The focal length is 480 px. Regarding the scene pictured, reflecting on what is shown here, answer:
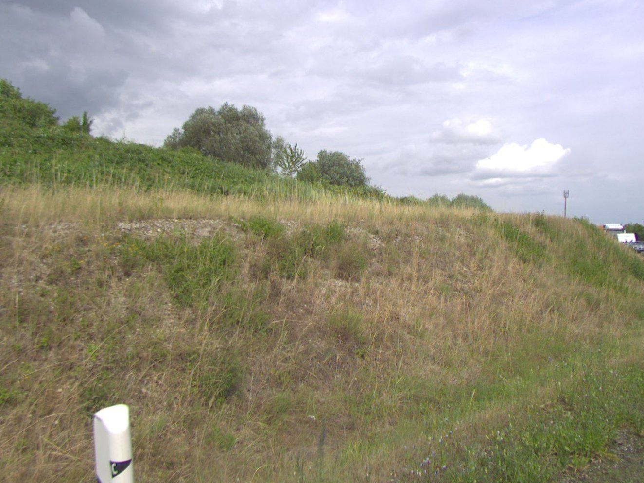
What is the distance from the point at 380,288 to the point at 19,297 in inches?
211

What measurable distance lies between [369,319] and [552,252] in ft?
38.6

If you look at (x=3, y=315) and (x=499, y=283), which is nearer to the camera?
(x=3, y=315)

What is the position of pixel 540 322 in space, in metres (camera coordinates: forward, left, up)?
(9.87, -4.52, -1.61)

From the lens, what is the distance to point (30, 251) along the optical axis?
19.0 ft

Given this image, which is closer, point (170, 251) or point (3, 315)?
point (3, 315)

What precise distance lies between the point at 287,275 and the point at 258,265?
1.56 feet

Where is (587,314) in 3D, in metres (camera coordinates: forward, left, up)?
(11.32, -6.29, -1.67)

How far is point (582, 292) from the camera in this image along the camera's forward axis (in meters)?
12.7

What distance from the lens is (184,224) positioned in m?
7.77

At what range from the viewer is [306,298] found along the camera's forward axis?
285 inches

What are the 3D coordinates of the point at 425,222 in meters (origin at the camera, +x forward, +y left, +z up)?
(12.55, -2.69, 0.47)

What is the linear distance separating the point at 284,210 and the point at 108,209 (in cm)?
335

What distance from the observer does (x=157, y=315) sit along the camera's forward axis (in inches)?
225

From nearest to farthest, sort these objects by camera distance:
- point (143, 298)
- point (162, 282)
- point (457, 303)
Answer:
1. point (143, 298)
2. point (162, 282)
3. point (457, 303)

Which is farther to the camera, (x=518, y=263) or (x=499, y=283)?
(x=518, y=263)

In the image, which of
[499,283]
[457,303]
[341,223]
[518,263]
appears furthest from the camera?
[518,263]

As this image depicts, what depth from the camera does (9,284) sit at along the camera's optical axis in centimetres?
534

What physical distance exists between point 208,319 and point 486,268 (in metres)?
7.86

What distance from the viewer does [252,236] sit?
311 inches

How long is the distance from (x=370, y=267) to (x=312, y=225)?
1330mm

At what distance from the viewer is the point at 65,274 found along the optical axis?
18.8 feet

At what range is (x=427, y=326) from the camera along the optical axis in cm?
804
